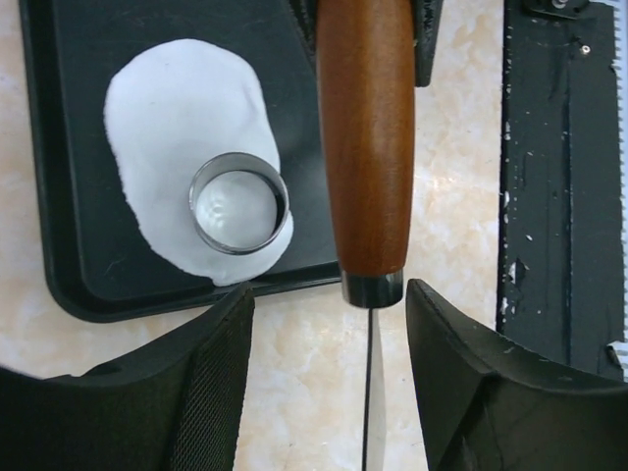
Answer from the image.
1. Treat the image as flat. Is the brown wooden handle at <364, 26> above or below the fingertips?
Above.
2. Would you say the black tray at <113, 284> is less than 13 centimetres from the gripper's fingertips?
No.
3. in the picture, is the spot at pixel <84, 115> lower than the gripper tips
No.
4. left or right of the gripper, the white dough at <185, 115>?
Left.
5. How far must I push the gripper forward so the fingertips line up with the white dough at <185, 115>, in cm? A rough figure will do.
Approx. 20 centimetres.
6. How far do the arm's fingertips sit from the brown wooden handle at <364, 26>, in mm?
Approx. 85 millimetres.
